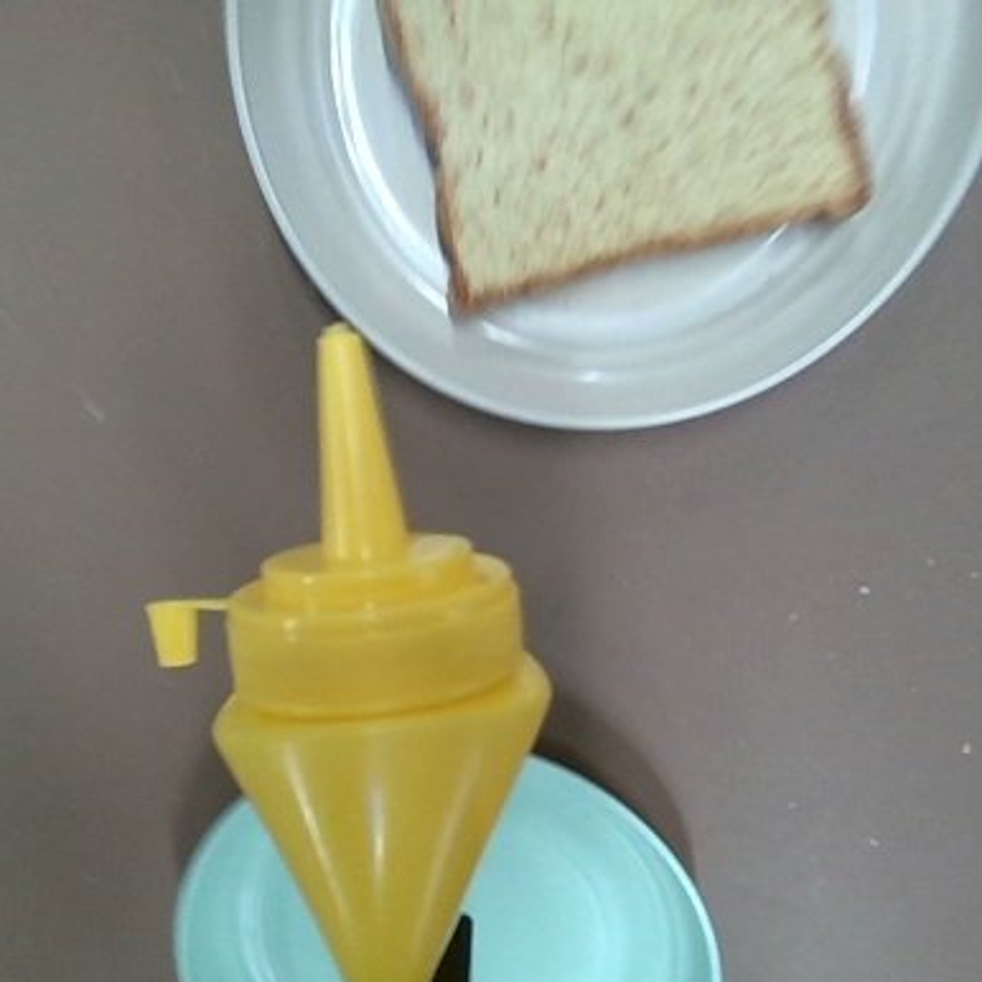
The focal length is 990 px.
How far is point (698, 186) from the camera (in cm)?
26.2
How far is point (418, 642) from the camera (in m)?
0.116
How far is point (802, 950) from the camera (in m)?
0.366
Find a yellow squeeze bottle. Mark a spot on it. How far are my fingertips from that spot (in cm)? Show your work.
Where the fingertips would meet: at (425, 973), depth ≈ 16.4 cm
Yellow squeeze bottle: at (377, 723), depth ≈ 11.5 cm
Forward = object depth − fingertip depth = 11.5 − 16.4 = -4.9 cm
Right of the fingertips ≈ -0.2 cm
Down from the fingertips ≈ -4.7 cm
Total distance = √(forward² + right² + down²) = √((-4.9)² + (-0.2)² + (-4.7)²) = 6.8 cm
